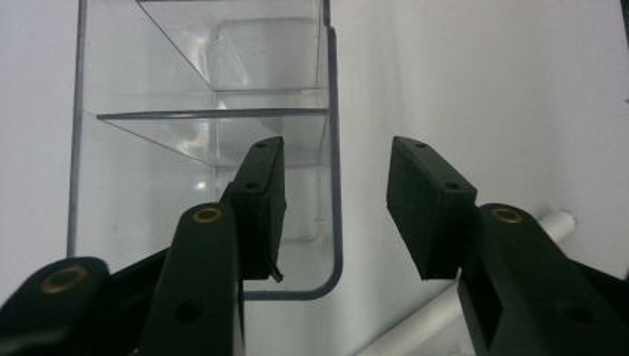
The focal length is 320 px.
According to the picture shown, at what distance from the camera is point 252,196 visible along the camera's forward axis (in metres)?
0.077

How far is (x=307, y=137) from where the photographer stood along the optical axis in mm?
177

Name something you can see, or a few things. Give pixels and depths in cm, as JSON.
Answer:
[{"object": "long stick", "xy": [436, 312], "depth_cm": 16.9}]

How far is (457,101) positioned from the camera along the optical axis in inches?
6.96

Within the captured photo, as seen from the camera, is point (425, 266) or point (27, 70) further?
point (27, 70)

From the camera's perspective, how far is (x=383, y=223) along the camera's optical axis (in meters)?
0.174

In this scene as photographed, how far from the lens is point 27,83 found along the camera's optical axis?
0.612 feet

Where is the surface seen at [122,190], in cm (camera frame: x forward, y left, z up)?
(18.0, 10.8, -0.7)

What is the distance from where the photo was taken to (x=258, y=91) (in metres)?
0.181

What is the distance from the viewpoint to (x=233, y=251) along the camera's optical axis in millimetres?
65

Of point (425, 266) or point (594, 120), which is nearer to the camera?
point (425, 266)

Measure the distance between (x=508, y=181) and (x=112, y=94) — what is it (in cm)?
22.7

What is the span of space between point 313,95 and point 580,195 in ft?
0.503

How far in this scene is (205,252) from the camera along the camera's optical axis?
6.4 cm

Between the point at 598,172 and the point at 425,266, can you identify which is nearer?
the point at 425,266

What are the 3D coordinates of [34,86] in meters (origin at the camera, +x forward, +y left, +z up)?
(0.186, 0.163, 0.053)

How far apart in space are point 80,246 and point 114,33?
0.124 m

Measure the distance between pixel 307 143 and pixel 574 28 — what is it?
0.161 metres
